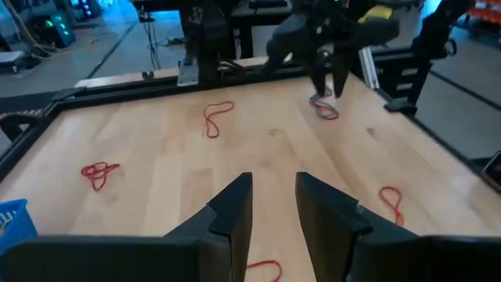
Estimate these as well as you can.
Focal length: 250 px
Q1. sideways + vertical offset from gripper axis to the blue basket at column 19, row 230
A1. 10.8 inches to the left, then 5.3 inches down.

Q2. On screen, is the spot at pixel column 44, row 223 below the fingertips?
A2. Yes.

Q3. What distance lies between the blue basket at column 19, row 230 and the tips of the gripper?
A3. 13.2 inches.

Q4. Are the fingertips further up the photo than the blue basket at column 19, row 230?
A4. Yes.

